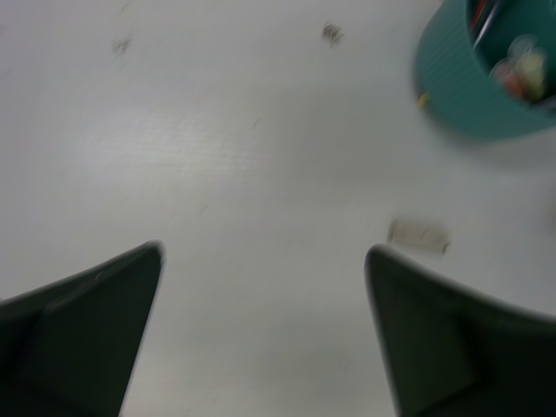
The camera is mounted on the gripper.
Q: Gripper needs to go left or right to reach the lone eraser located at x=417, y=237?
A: right
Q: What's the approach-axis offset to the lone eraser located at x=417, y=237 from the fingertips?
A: 10.1 centimetres
